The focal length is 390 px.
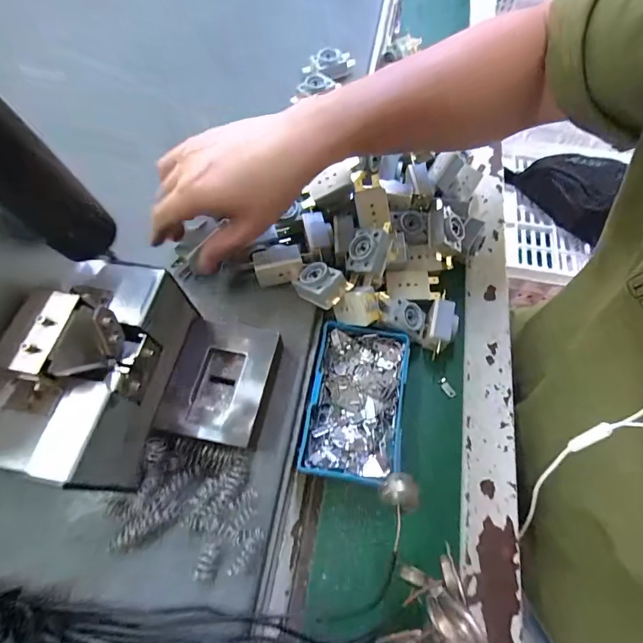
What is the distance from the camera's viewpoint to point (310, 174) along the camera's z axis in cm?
26.0

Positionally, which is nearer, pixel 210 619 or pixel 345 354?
pixel 210 619

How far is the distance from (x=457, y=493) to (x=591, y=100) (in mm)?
300

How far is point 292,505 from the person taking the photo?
0.292 metres

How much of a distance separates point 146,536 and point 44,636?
0.196ft

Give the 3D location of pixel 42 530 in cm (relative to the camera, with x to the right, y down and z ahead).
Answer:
(-18.1, 13.5, 27.3)

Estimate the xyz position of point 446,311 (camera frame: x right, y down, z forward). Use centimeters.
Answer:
(10.6, -0.9, 32.7)

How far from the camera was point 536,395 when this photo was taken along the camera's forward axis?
320 mm

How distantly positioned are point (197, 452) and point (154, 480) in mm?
31

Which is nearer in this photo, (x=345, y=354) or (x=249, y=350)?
(x=249, y=350)

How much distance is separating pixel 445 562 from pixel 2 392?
25.9 centimetres

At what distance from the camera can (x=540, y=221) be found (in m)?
0.639

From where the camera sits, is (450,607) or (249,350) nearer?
(450,607)

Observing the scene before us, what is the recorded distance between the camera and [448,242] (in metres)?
0.333

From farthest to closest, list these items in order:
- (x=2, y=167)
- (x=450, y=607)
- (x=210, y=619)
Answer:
(x=210, y=619)
(x=450, y=607)
(x=2, y=167)

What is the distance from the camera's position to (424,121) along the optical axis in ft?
0.904

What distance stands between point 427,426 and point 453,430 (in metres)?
0.022

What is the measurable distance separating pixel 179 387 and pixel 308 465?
0.343ft

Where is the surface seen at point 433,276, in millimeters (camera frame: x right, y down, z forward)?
(103, -42, 353)

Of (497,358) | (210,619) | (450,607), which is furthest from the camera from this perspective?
(497,358)

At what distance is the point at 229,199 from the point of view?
260mm

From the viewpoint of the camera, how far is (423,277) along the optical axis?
0.346 m

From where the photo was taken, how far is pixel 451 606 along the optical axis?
208 millimetres
